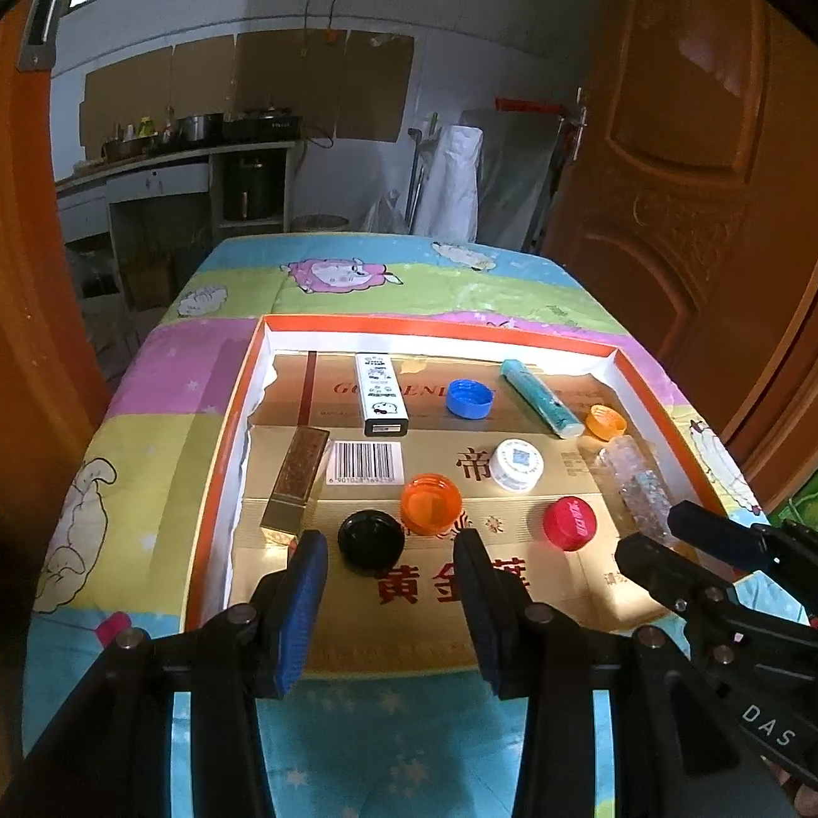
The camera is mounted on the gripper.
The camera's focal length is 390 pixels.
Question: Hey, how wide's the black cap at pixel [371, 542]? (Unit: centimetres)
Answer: Approx. 3.0 centimetres

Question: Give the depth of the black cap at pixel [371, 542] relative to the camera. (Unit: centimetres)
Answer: Approx. 17.1 centimetres

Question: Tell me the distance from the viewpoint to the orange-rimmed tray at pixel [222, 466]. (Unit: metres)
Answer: Approx. 0.174 metres

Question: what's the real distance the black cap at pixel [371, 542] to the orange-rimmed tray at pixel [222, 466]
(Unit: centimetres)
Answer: Approx. 8.0 centimetres

